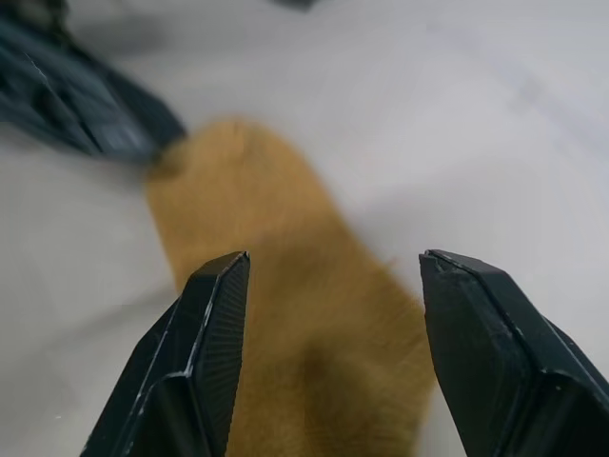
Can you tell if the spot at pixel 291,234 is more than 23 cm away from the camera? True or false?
False
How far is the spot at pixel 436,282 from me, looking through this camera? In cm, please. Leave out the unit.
9.0
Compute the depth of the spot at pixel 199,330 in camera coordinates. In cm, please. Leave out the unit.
6.6
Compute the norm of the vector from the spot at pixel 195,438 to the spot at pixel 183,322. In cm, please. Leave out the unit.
2.0
